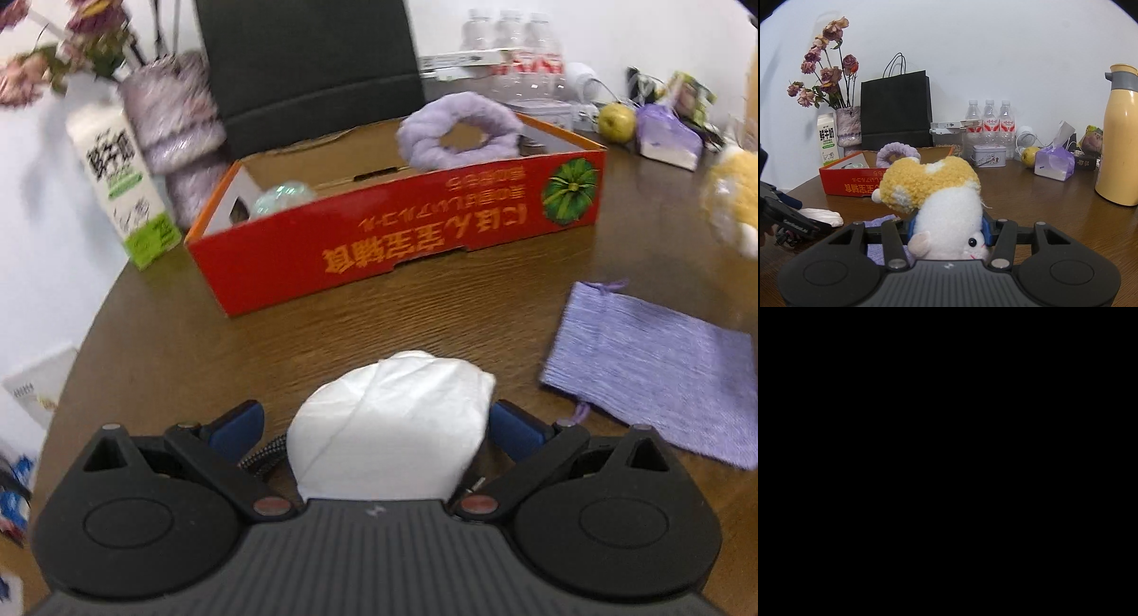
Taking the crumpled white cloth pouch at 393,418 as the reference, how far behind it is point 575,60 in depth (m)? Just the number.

0.335

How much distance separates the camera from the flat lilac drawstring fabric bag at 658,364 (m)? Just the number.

0.147

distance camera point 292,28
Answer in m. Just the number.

0.311

